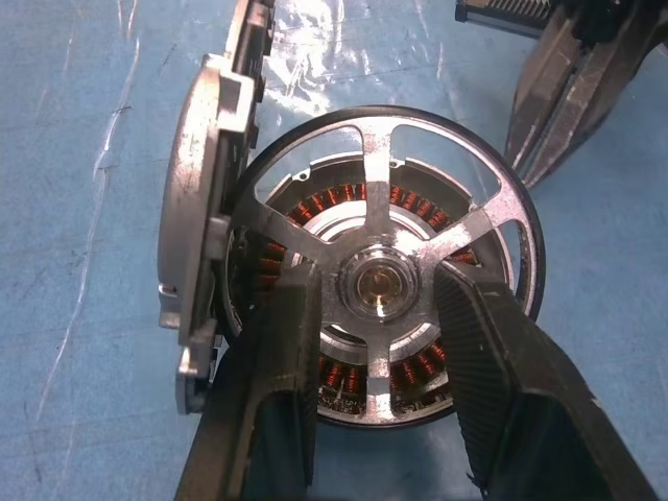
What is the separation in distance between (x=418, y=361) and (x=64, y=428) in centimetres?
12.8

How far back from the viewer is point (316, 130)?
0.321 feet

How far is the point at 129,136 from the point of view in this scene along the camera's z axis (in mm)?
199

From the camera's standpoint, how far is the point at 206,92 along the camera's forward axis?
0.08 meters

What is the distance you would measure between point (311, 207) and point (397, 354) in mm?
60

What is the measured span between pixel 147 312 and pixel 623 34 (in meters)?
0.20

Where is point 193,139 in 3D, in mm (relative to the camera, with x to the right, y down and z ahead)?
(-28, -22, 80)

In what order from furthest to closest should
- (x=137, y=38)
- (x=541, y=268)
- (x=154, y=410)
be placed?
(x=137, y=38) → (x=154, y=410) → (x=541, y=268)

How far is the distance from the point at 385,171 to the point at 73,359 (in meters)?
0.14

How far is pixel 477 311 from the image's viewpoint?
7.5cm

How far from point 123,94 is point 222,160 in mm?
163

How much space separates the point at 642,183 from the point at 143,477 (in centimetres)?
23.6

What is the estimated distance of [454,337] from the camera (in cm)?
8.6

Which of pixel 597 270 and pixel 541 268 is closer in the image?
pixel 541 268

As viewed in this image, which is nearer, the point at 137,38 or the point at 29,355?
the point at 29,355

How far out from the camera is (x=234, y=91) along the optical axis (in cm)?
8.3

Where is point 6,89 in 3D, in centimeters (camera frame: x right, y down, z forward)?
(-17.4, -8.7, 21.4)

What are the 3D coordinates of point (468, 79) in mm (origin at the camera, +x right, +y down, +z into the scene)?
(69, -90, 210)

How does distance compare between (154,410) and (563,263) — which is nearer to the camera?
(154,410)

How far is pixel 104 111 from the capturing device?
20.6 centimetres

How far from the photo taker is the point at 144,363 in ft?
0.51

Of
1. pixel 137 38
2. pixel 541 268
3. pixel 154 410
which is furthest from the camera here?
pixel 137 38

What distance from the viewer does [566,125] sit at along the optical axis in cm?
12.9
